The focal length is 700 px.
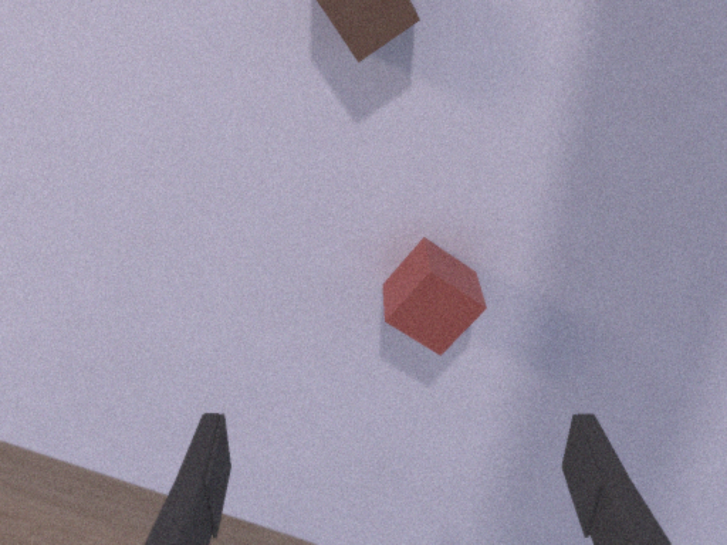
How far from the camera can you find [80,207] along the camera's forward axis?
0.29 m

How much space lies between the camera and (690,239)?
304 millimetres

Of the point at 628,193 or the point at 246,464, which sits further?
the point at 246,464

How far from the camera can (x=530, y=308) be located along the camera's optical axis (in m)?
0.32

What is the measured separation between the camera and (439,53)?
263 millimetres

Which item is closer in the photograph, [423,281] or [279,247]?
[423,281]

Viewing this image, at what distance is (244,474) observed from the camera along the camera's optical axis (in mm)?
372

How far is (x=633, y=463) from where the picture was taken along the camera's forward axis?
0.37 meters

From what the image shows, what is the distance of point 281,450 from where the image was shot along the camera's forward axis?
14.31 inches

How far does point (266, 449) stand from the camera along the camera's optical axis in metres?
0.36

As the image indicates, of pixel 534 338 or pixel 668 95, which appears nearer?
pixel 668 95

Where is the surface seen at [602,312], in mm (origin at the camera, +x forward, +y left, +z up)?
(322, -110, -19)

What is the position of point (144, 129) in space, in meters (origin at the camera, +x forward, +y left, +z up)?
(0.277, 0.087, 0.057)

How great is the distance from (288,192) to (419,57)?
7.6 cm

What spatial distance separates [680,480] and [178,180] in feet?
0.99

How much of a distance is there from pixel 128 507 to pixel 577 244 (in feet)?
3.79

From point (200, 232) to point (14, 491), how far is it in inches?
45.04

